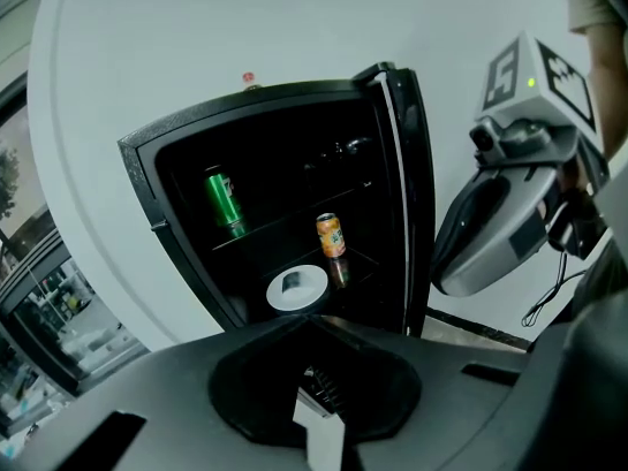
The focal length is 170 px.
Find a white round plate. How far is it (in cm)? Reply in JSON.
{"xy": [297, 288], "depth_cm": 38.0}
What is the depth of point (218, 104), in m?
0.153
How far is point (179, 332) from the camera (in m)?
0.481
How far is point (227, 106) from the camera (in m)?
0.158
